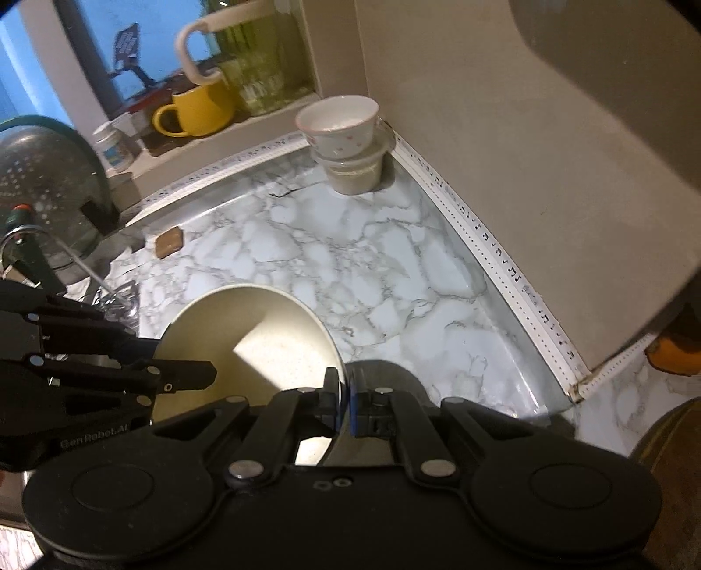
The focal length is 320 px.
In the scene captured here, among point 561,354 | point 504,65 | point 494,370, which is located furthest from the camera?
point 494,370

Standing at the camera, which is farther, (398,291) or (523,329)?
(398,291)

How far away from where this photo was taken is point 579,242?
0.611 ft

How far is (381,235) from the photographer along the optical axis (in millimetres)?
423

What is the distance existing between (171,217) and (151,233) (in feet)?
0.168

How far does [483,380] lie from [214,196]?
18.86 inches

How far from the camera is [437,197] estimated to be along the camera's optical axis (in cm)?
37.1

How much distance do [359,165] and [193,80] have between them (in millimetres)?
265

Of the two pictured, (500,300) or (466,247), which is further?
(466,247)

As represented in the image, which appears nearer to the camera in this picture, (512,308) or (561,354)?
(561,354)

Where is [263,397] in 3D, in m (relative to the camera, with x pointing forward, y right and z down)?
(0.183, -0.048, 0.058)

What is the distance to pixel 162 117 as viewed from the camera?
1.240 feet

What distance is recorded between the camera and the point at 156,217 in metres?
0.480

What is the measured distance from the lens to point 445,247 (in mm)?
390

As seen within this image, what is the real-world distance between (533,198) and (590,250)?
65 mm

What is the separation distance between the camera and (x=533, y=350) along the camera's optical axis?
0.885ft

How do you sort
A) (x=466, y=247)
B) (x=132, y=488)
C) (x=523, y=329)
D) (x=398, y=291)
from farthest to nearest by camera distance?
1. (x=398, y=291)
2. (x=466, y=247)
3. (x=523, y=329)
4. (x=132, y=488)

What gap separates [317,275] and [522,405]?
0.280 m

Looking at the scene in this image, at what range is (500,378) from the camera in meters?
0.298

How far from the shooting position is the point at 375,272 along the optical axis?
0.393m

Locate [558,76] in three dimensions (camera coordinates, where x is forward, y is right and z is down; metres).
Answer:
(0.133, 0.133, -0.137)

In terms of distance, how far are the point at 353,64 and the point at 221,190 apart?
29.5 centimetres

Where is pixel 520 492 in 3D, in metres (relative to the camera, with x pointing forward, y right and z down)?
(0.045, 0.032, 0.035)
